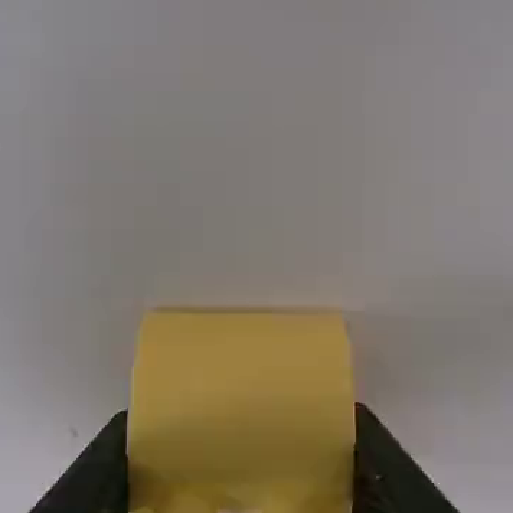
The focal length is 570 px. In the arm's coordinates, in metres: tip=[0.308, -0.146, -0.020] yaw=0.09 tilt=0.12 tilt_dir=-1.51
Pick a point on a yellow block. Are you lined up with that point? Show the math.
Yellow block: at (241, 382)
Spot straight below the gripper: (241, 438)
Offset right in the image ≈ 0.000 m
Offset up in the image ≈ 0.019 m
Image right, in the arm's axes = (cos(yaw), sin(yaw)) = (cos(0.09), sin(0.09)) = (0.996, 0.090)
Image up, in the arm's axes = (-sin(yaw), cos(yaw)) = (-0.090, 0.996)
Move = offset right * image right + offset up * image up = 0.000 * (0.996, 0.090) + 0.019 * (-0.090, 0.996) = (-0.002, 0.019) m
Goal = tip + move = (0.308, -0.146) + (-0.002, 0.019) = (0.306, -0.127) m
Length of the move = sqrt((-0.002)^2 + 0.019^2) = 0.019 m
Lined up (within 0.02 m)? 0.019 < 0.02, so yes
